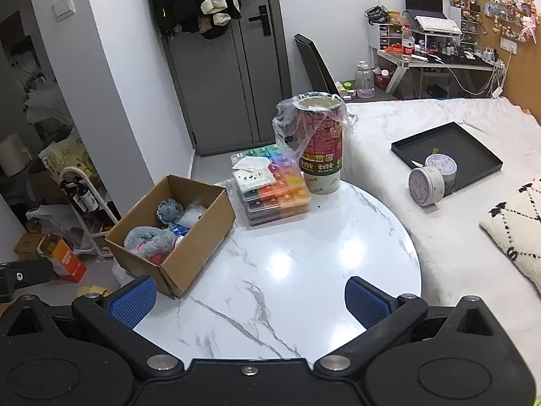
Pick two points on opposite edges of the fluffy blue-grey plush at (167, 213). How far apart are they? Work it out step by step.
True span ~ 5.8 cm
Endpoints: (161, 222), (177, 201)
Span in the image = sqrt((177 - 161)**2 + (222 - 201)**2) = 26 px
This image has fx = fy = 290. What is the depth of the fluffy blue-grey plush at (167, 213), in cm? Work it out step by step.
Depth = focal length * true span / span in the image = 290 * 5.8 / 26 = 64.7 cm
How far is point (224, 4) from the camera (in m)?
1.353
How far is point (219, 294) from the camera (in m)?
0.491
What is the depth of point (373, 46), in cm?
168.0
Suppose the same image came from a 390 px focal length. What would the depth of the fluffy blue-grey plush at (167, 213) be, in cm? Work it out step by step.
Depth = focal length * true span / span in the image = 390 * 5.8 / 26 = 87.0 cm
